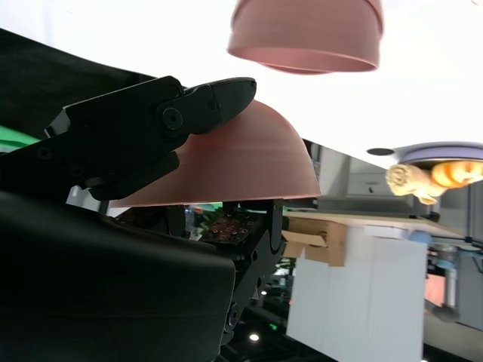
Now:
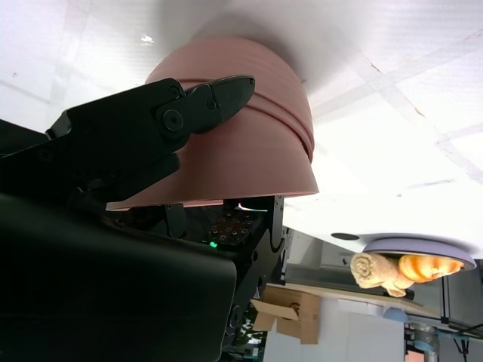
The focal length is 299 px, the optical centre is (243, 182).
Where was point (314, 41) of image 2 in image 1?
out of view
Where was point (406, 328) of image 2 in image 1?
[429, 251]
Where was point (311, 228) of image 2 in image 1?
[345, 145]
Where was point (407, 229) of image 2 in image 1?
[443, 137]
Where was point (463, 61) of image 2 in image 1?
out of view
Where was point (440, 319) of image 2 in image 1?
[463, 239]
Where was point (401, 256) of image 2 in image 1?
[435, 164]
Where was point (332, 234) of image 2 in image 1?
[367, 151]
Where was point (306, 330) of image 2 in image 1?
[332, 255]
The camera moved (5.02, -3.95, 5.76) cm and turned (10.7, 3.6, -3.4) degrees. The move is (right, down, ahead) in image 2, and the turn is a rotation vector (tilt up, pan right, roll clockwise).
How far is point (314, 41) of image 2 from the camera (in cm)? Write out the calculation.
Same point in image 1: out of view, so can't triangulate
Estimated depth ≈ 18.6 cm
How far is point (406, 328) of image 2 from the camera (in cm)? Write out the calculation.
Same point in image 1: (429, 251)
Lens distortion: small
Corrected for the turn = (429, 251) rotated by (-10.7, -3.6, 3.4) degrees = (409, 320)
Parallax in y = 320 − 328 = -8 px, too small to triangulate
Estimated depth ≈ 180.8 cm
